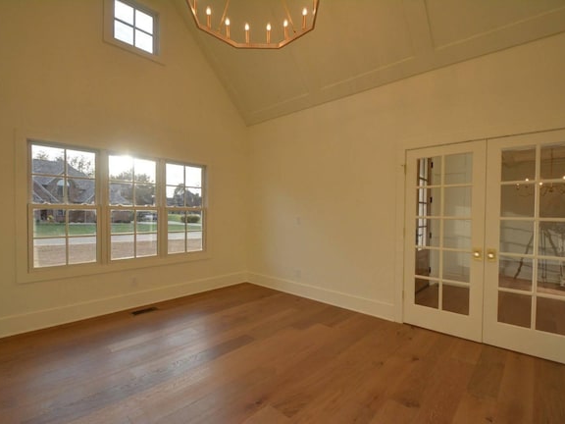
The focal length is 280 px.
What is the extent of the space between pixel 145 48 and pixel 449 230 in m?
4.77

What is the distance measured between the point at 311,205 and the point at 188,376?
2.84 metres

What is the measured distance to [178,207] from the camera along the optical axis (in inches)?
177

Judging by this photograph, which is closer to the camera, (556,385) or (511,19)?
(556,385)

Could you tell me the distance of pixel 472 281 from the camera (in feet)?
9.99

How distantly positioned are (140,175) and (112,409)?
302cm

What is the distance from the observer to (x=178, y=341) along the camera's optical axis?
292 cm

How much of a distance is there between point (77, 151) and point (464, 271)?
15.8 feet

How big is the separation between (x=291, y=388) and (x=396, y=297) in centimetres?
190

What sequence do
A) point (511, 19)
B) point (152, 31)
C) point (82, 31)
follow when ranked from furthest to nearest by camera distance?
point (152, 31)
point (82, 31)
point (511, 19)

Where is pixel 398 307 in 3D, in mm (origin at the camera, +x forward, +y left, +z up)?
(3475, -1424, -1173)

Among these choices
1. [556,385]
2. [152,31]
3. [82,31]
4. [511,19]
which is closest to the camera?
[556,385]

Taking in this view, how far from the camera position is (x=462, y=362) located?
2.59 m

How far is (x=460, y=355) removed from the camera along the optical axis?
8.91 ft

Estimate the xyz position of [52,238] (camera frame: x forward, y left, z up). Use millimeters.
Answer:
(3313, 2750, -322)

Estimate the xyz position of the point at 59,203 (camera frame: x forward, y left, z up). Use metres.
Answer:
(3.36, 2.71, 0.10)

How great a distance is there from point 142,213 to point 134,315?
141 centimetres

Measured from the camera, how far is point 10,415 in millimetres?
1824

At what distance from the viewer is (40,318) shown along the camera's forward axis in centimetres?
318

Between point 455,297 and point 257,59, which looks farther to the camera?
point 257,59

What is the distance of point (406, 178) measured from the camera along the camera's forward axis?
3463 millimetres

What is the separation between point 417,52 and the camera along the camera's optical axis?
10.6 ft
